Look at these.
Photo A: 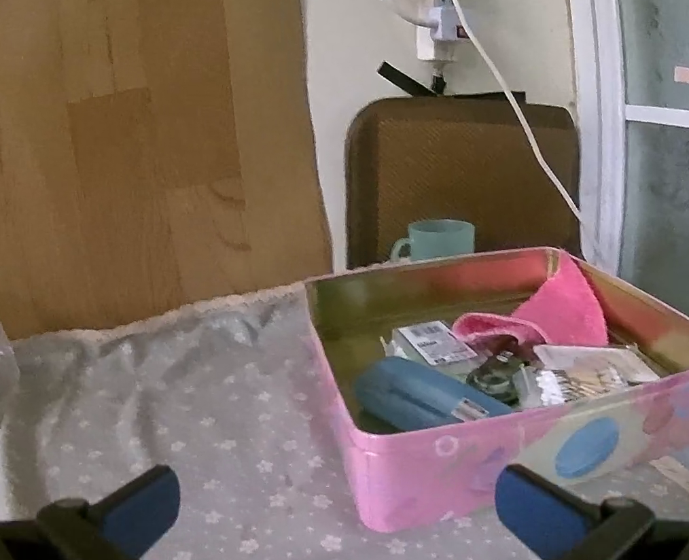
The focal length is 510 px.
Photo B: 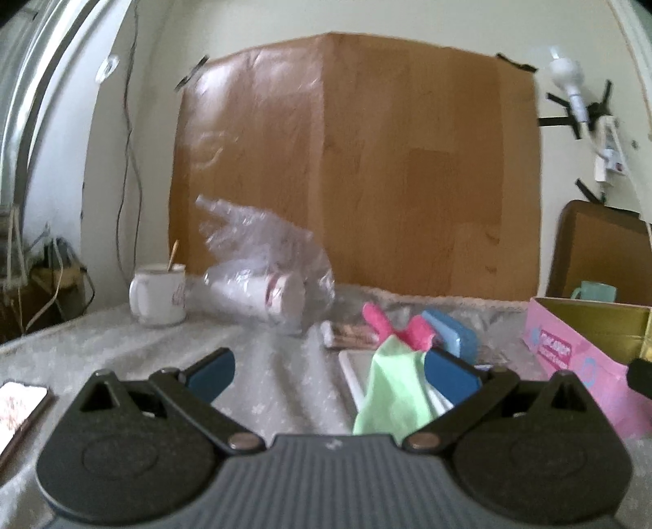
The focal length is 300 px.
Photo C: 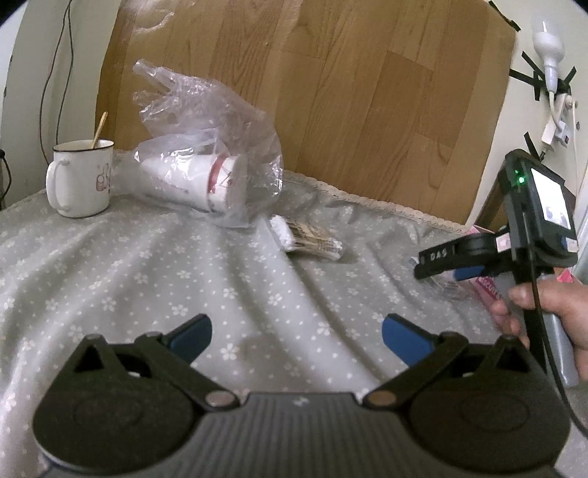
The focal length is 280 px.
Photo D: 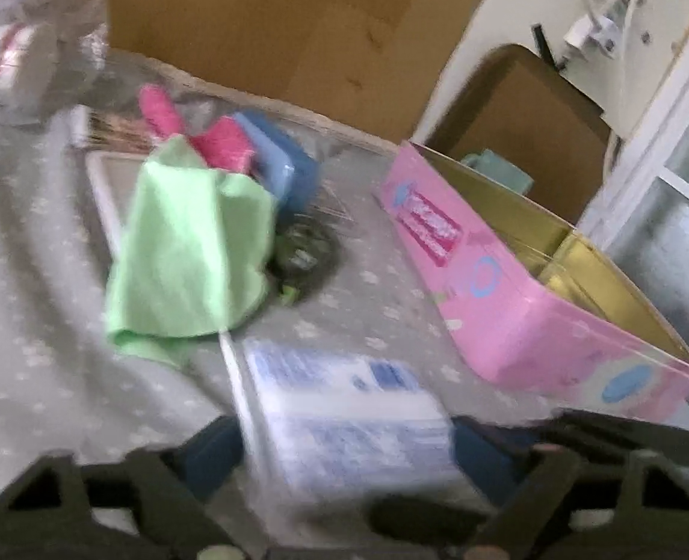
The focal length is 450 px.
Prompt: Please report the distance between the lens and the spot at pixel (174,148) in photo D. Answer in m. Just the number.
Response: 0.256

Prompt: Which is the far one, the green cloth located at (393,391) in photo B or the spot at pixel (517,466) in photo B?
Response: green cloth located at (393,391) in photo B

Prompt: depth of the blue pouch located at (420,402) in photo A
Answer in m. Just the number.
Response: 0.341

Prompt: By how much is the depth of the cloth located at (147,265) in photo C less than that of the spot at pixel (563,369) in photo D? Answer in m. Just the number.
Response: 0.064

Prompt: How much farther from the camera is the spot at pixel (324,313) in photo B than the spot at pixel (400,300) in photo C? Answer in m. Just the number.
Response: 0.197

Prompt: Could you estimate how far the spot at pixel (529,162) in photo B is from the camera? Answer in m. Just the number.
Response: 0.435

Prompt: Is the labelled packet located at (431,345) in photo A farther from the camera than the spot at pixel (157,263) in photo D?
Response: yes

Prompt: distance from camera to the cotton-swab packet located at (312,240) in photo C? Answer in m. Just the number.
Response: 0.288

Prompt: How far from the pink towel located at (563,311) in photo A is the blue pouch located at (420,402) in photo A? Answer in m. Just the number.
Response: 0.241

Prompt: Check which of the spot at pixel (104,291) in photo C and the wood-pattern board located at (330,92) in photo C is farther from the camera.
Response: wood-pattern board located at (330,92) in photo C

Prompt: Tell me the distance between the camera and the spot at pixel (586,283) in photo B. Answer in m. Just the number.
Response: 0.413

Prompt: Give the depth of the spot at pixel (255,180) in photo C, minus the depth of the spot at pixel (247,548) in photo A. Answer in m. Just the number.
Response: 0.088

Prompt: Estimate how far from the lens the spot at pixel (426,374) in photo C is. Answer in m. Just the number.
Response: 0.068

